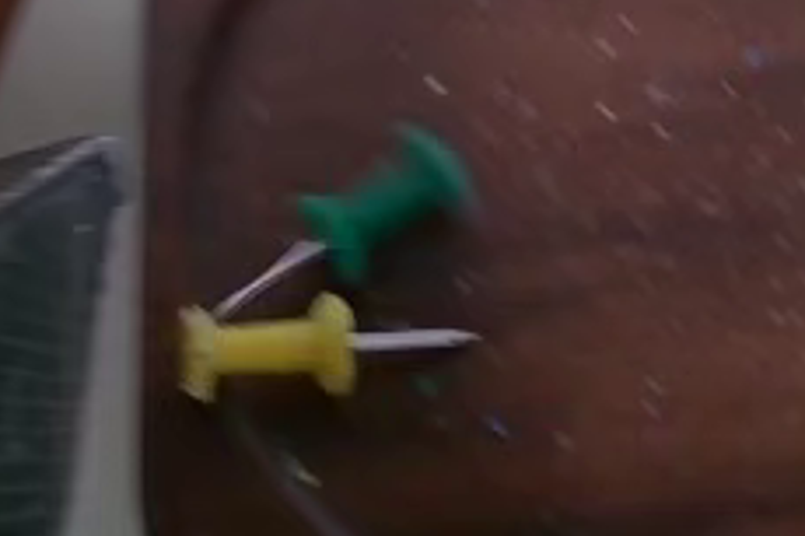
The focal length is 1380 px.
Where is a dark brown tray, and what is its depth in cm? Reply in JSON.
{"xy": [782, 453], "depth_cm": 11.2}
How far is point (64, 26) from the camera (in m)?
0.129
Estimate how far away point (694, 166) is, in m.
0.125
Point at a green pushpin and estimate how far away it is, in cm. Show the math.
Location: (425, 183)
Endpoints: (222, 318), (453, 153)
Span in the image = sqrt((453 - 222)**2 + (318 - 153)**2) = 284 px
Real span ~ 2.5 cm
Distance from the camera = focal length * real span / span in the image = 1380 * 2.5 / 284 = 12.1 cm
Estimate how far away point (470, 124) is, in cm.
12.6
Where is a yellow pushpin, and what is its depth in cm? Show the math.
Location: (323, 341)
Endpoints: (185, 352), (478, 337)
Span in the image = sqrt((478 - 185)**2 + (352 - 337)**2) = 293 px
Real span ~ 2.5 cm
Distance from the camera = focal length * real span / span in the image = 1380 * 2.5 / 293 = 11.8 cm
